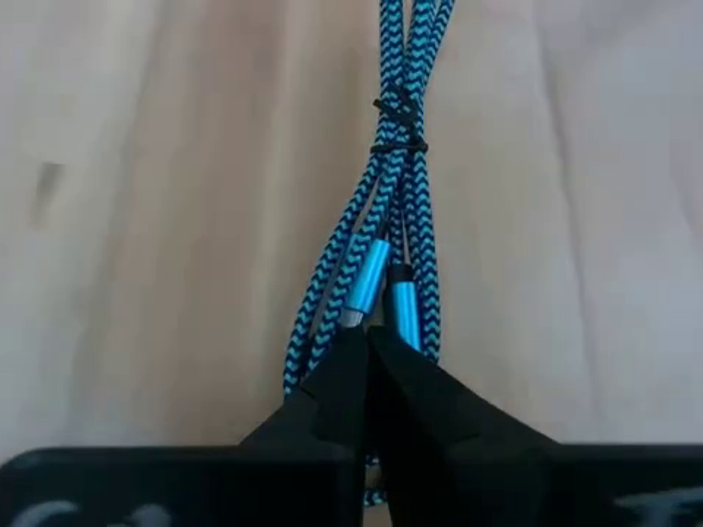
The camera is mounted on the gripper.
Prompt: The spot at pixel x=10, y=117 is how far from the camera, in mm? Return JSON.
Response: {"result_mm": 91}

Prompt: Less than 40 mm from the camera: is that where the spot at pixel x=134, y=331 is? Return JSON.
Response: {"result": false}

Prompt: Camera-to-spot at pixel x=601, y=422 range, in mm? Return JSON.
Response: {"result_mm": 107}

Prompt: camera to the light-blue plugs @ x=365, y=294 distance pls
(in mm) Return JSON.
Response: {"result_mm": 98}

